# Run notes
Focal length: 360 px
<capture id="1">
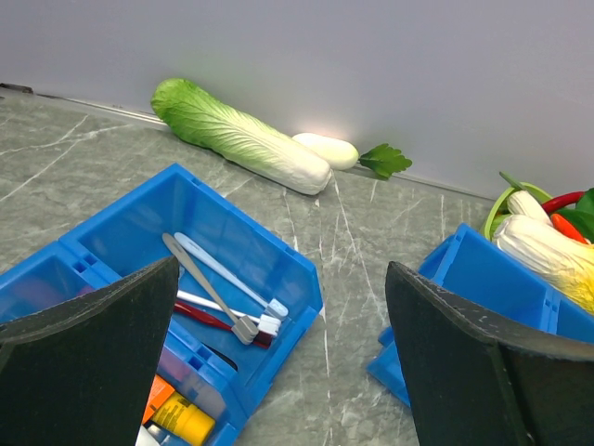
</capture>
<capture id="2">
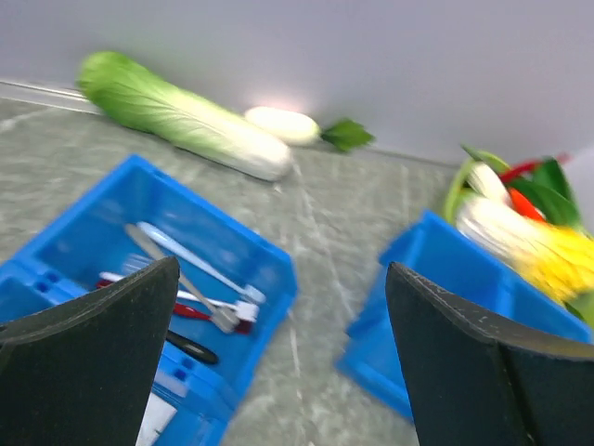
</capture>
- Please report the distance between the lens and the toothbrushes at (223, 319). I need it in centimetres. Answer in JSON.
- {"answer_cm": 42.3}
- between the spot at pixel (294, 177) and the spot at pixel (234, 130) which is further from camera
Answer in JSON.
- {"answer": "spot at pixel (294, 177)"}
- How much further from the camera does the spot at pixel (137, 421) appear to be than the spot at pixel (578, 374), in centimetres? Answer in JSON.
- {"answer_cm": 6.5}
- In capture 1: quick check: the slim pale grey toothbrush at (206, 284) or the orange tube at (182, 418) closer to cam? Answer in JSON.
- {"answer": "orange tube"}
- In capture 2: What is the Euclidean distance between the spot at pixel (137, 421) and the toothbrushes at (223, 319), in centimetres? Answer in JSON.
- {"answer_cm": 31.5}
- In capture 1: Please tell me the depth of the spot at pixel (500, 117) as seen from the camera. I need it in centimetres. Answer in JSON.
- {"answer_cm": 62.3}
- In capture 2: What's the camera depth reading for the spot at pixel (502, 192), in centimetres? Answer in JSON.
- {"answer_cm": 62.2}
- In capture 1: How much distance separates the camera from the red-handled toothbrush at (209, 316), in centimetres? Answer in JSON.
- {"answer_cm": 43.3}
